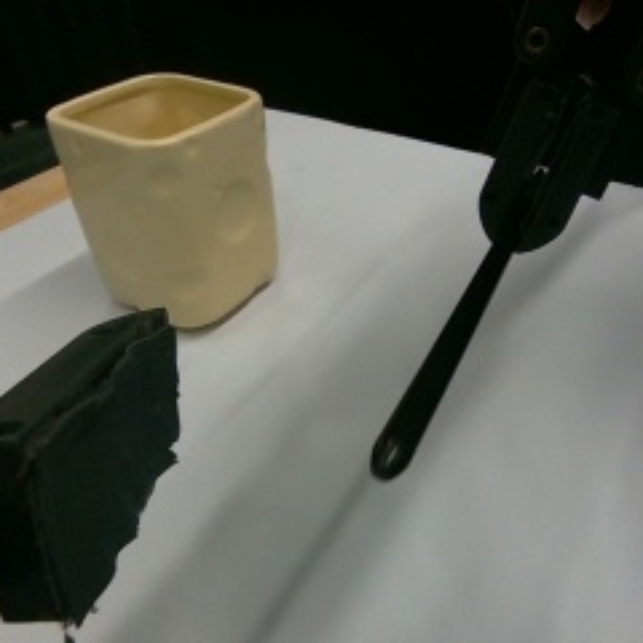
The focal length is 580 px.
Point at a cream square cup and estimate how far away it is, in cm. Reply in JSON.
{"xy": [194, 261], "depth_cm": 28.8}
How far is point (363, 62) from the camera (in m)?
1.075
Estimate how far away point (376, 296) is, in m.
0.349
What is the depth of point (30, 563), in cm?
6.3
